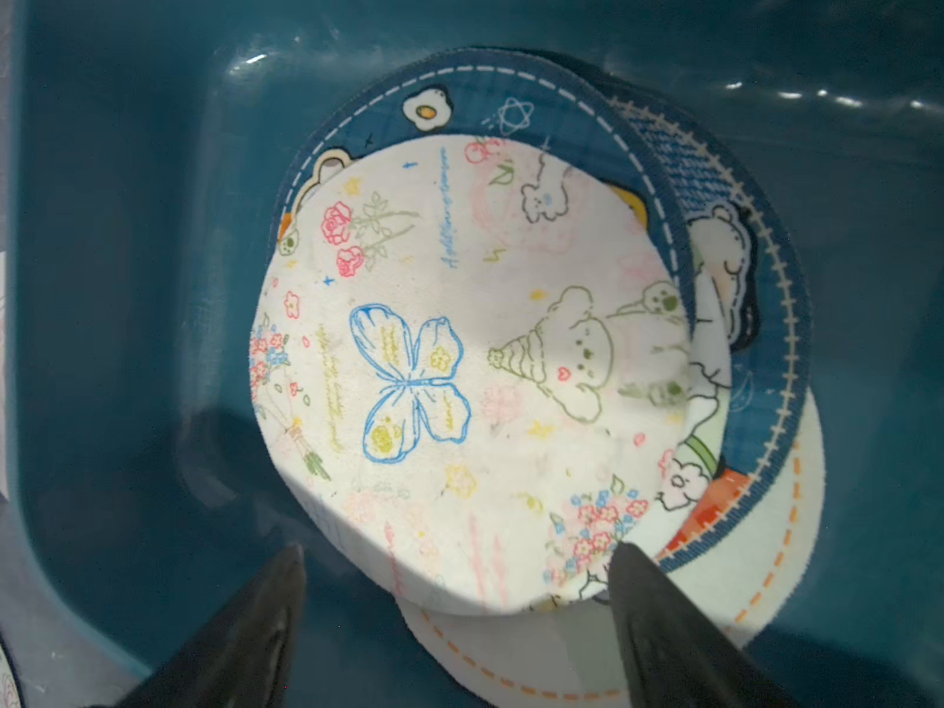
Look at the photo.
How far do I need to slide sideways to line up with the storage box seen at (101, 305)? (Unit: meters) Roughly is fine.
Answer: I'd say 0.15 m to the left.
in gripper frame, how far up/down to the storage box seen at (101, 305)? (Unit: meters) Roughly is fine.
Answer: Shift 0.03 m up.
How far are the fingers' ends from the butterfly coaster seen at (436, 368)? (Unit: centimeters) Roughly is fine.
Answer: 7 cm away.
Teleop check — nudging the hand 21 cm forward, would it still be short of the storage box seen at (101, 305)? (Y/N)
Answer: N.
